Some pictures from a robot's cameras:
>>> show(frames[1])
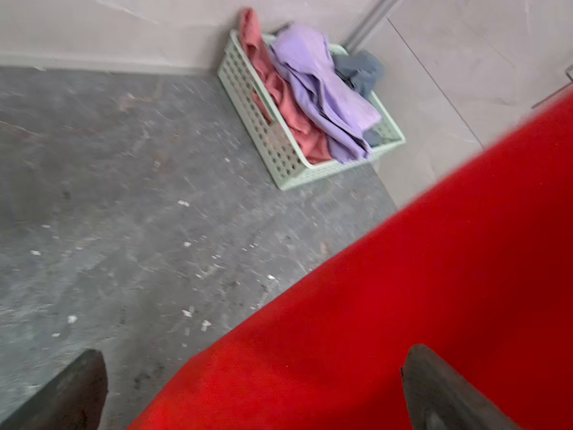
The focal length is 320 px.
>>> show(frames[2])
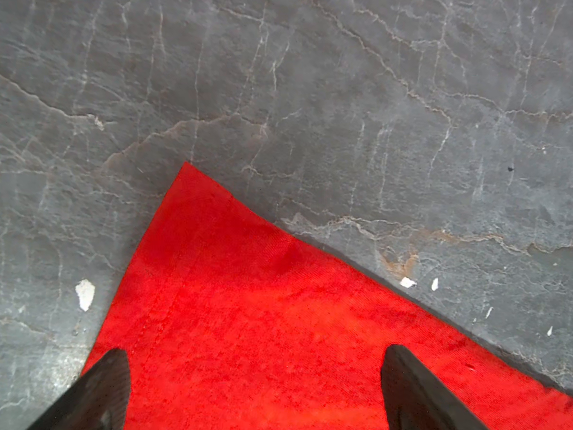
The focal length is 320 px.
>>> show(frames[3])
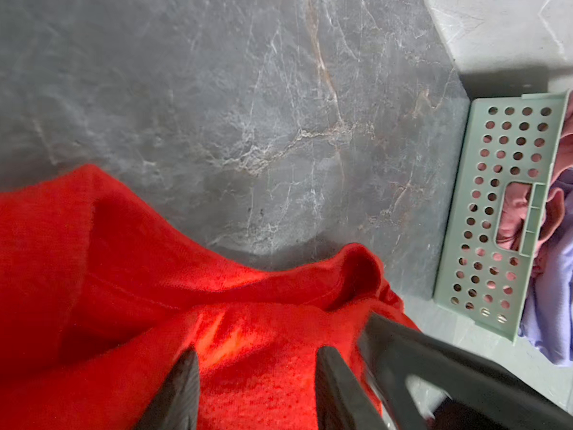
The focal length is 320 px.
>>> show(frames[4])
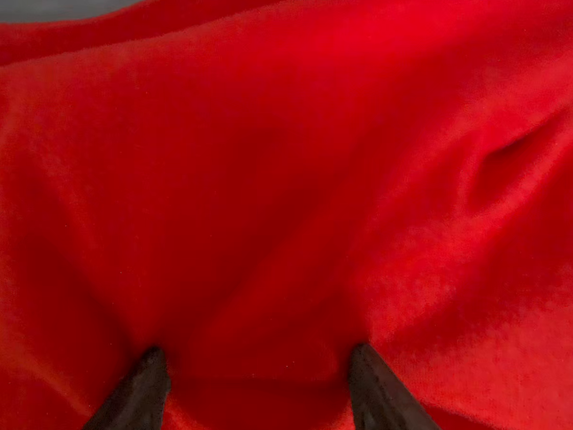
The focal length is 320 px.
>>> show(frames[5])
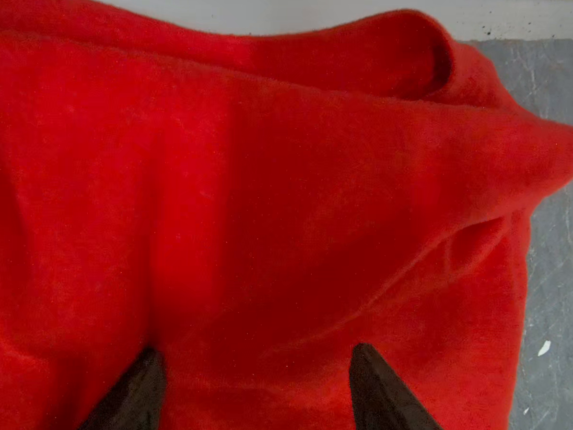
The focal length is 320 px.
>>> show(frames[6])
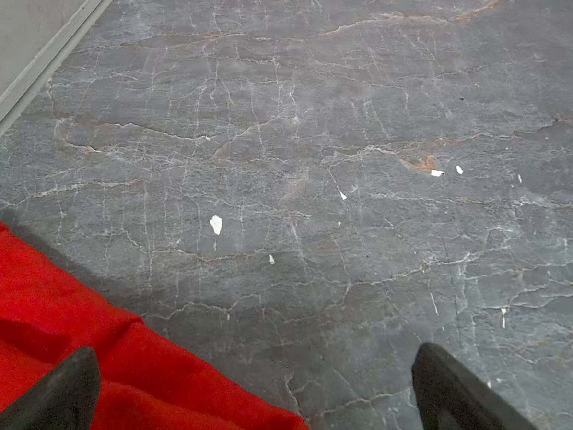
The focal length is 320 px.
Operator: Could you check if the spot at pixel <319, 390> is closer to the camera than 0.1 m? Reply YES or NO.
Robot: NO
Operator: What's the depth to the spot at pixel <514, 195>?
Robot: ~0.189 m
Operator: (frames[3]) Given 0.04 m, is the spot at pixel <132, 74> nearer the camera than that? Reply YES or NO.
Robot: NO
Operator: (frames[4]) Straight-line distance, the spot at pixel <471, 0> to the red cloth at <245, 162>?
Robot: ~0.062 m
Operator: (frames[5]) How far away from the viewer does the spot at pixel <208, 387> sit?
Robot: ~0.098 m
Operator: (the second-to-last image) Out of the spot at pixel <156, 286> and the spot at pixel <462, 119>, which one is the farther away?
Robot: the spot at pixel <462, 119>
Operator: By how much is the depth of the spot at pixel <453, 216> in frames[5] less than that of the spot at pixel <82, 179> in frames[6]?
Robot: 0.065 m
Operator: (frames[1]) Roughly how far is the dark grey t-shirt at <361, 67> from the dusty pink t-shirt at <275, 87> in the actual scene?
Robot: ~0.245 m
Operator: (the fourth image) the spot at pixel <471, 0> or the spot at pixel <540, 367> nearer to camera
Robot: the spot at pixel <471, 0>
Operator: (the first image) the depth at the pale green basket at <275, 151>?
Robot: ~0.500 m
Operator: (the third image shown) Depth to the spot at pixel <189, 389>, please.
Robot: ~0.080 m
